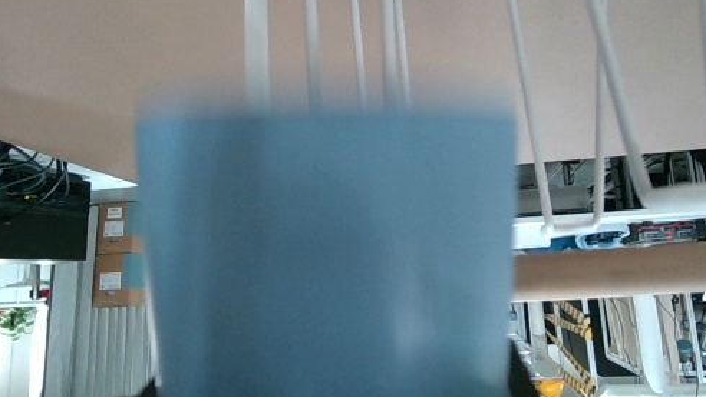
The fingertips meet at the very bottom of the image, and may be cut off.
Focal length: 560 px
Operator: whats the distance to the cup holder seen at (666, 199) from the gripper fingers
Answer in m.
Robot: Approx. 0.101 meters.
